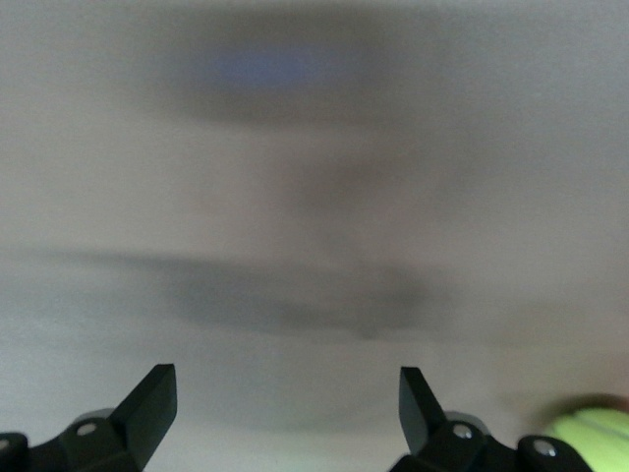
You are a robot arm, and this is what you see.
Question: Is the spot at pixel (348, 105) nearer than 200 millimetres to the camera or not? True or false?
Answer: true

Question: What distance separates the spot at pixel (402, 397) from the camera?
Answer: 142 millimetres

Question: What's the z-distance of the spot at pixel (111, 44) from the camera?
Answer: 117 millimetres

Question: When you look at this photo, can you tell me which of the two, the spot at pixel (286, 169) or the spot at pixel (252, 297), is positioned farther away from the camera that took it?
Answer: the spot at pixel (252, 297)

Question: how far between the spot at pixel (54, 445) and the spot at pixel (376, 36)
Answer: 149 millimetres

